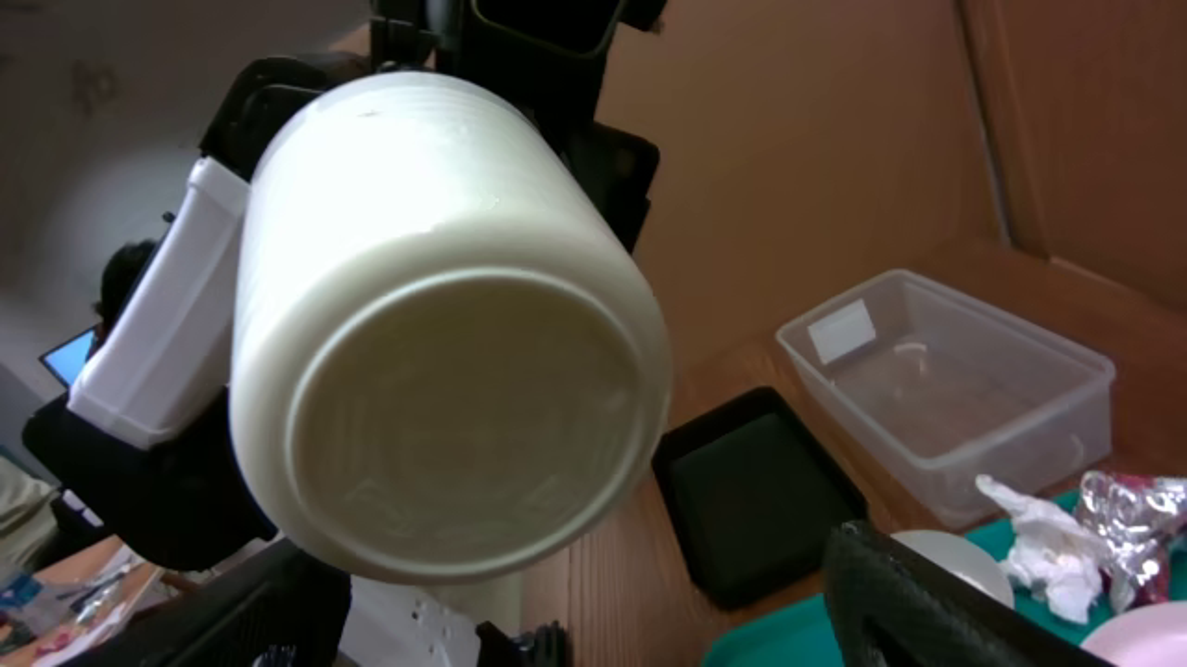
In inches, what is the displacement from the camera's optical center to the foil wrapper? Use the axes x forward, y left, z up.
(17.8, -16.2, -5.3)
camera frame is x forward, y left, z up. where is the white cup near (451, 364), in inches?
(2.7, 0.6, -0.1)
